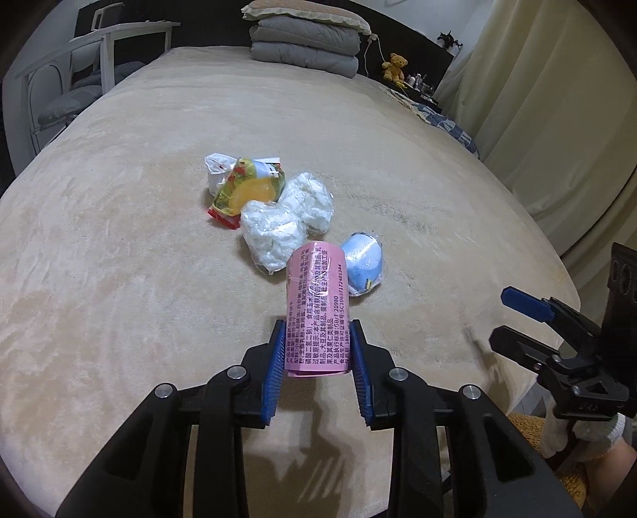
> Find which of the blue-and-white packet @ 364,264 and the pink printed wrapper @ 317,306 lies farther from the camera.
the blue-and-white packet
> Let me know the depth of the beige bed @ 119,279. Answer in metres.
0.145 metres
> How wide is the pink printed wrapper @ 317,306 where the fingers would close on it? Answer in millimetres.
28 millimetres
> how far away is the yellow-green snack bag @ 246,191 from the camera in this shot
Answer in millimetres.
189 millimetres
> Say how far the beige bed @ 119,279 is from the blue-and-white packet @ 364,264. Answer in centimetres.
20.2 centimetres
